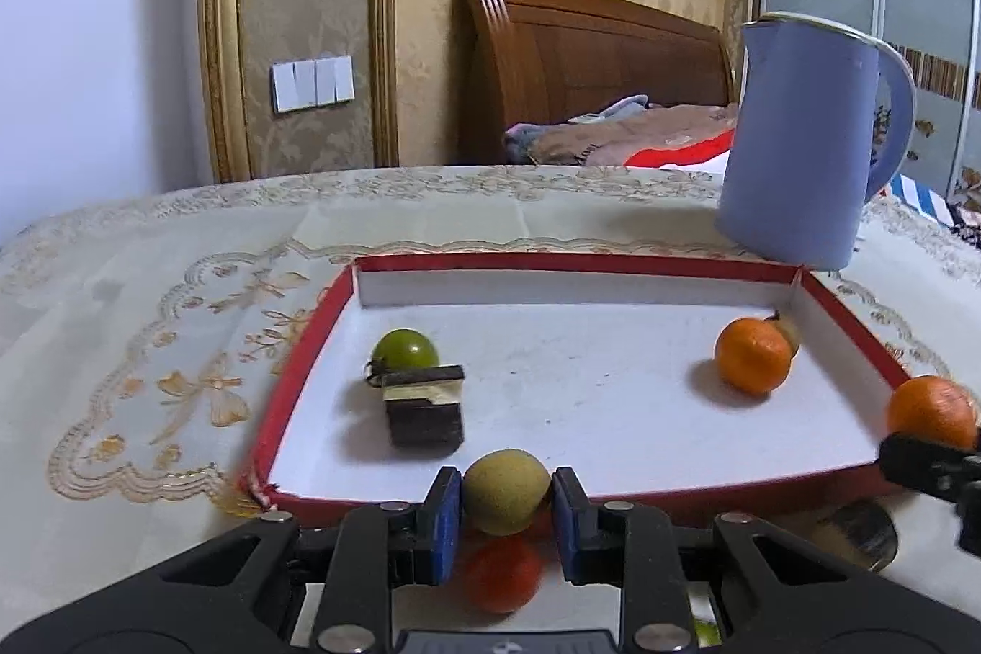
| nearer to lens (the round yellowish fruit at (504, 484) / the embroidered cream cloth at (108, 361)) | the round yellowish fruit |
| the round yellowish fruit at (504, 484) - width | 0.8 inches |
